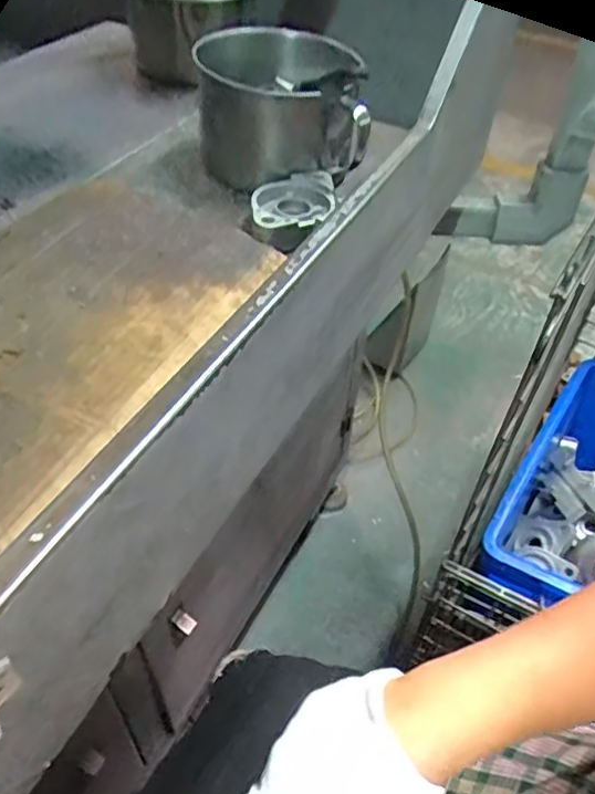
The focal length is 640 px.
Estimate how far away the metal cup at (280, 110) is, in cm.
52.6
